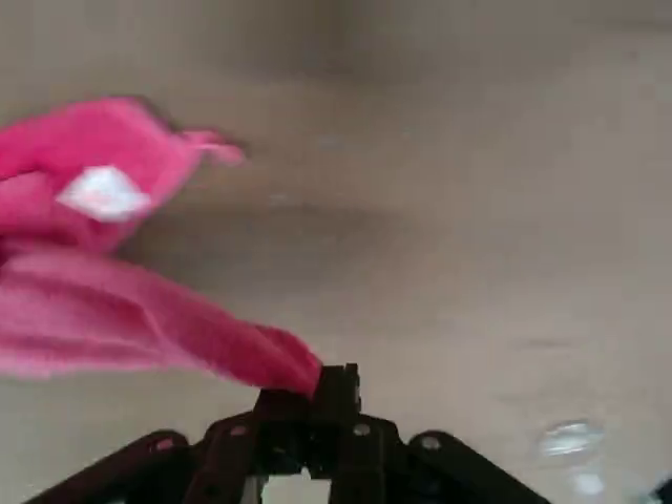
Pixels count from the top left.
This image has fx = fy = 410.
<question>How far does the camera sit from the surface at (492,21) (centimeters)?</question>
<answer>17.8 cm</answer>
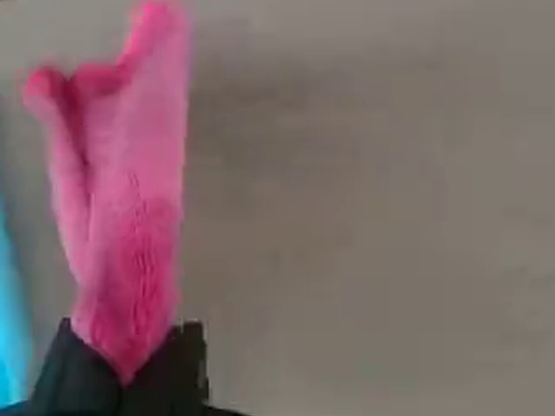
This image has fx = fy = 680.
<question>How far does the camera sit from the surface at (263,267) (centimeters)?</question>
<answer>70.3 cm</answer>
